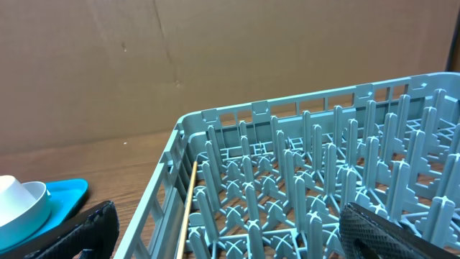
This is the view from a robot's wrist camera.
From the fingertips, the distance to the thin wooden stick located at x=188, y=209 comes to 24.6 cm.
